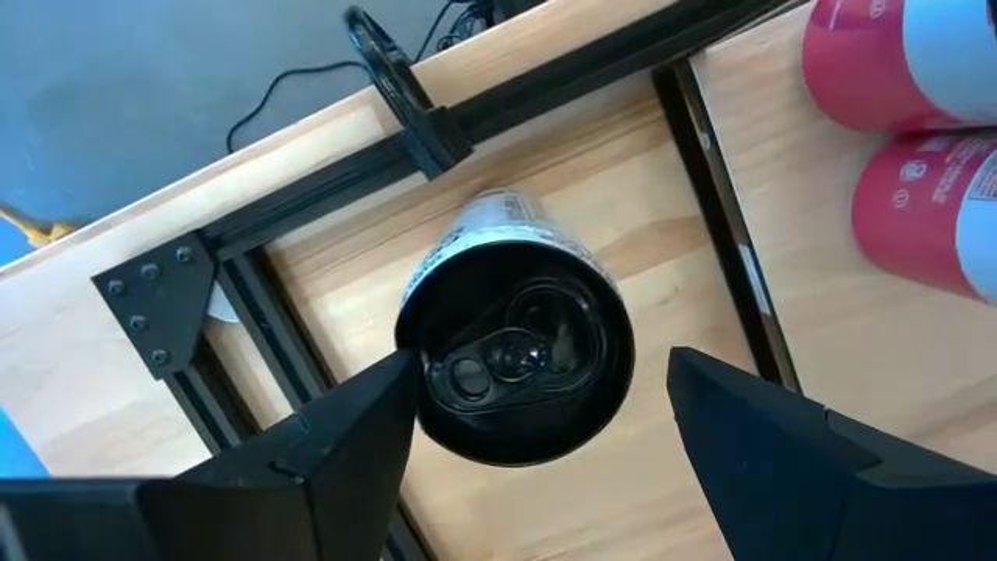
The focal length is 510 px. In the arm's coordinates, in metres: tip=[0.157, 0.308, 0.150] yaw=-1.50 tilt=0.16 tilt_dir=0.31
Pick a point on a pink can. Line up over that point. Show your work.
Pink can: at (898, 53)
Going straight down, the gripper lands at: (548, 371)
Offset right in the image ≈ 0.109 m
Offset up in the image ≈ 0.079 m
Image right, in the arm's axes = (cos(yaw), sin(yaw)) = (cos(-1.50), sin(-1.50)) = (0.071, -0.997)
Image up, in the arm's axes = (-sin(yaw), cos(yaw)) = (0.997, 0.071)
Move = offset right × image right + offset up × image up = 0.109 × (0.071, -0.997) + 0.079 × (0.997, 0.071) = (0.087, -0.103) m
Goal = tip + move = (0.157, 0.308) + (0.087, -0.103) = (0.244, 0.205) m
Length of the move = √(0.087² + (-0.103)²) = 0.135 m
Lined up before moving (within 0.02 m)? 0.135 ≥ 0.02, so no
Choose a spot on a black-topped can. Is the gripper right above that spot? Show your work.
Black-topped can: at (514, 320)
Going straight down, the gripper lands at: (548, 371)
Offset right in the image ≈ -0.007 m
Offset up in the image ≈ 0.012 m
Image right, in the arm's axes = (cos(yaw), sin(yaw)) = (cos(-1.50), sin(-1.50)) = (0.071, -0.997)
Image up, in the arm's axes = (-sin(yaw), cos(yaw)) = (0.997, 0.071)
Move = offset right × image right + offset up × image up = -0.007 × (0.071, -0.997) + 0.012 × (0.997, 0.071) = (0.011, 0.008) m
Goal = tip + move = (0.157, 0.308) + (0.011, 0.008) = (0.168, 0.316) m
Length of the move = √(0.011² + 0.008²) = 0.014 m
Lined up (within 0.02 m)? 0.014 < 0.02, so yes
